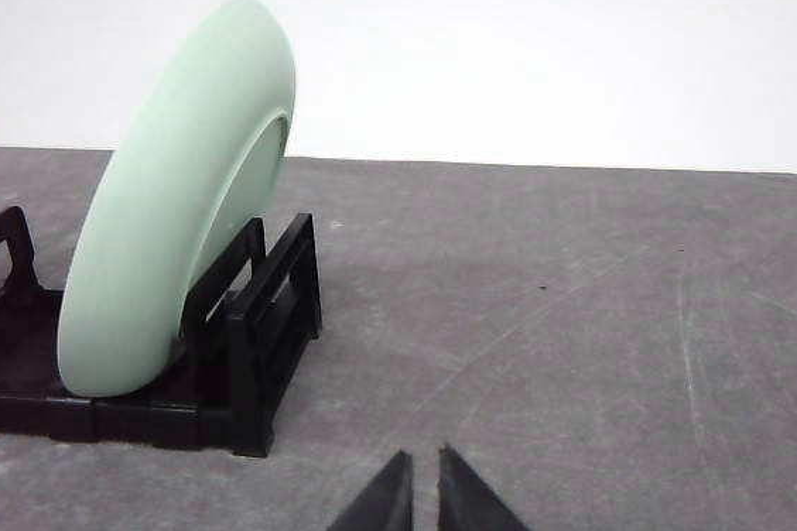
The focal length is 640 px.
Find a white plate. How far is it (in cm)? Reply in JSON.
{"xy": [191, 172], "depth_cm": 23.1}
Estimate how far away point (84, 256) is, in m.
0.218
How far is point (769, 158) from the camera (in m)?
0.682
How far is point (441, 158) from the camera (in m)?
0.710
